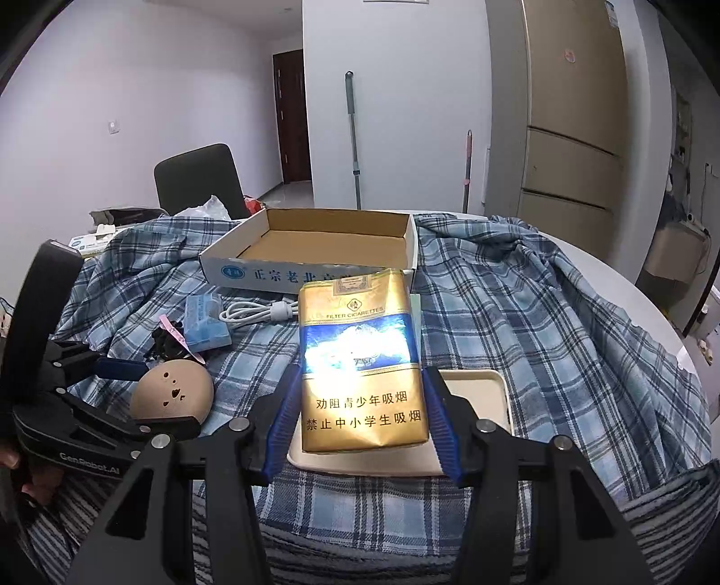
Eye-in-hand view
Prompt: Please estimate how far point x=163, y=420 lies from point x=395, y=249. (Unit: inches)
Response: Approximately 13.4 in.

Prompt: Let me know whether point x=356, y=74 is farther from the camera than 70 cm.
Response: yep

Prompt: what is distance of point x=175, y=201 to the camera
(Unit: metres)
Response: About 0.907 m.

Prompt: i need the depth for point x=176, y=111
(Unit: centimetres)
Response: Roughly 149.6 cm.

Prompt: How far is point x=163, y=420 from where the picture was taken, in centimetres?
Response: Roughly 12.5 cm from the viewpoint.

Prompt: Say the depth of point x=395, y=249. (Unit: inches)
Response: Point x=395, y=249 sits about 15.0 in away.

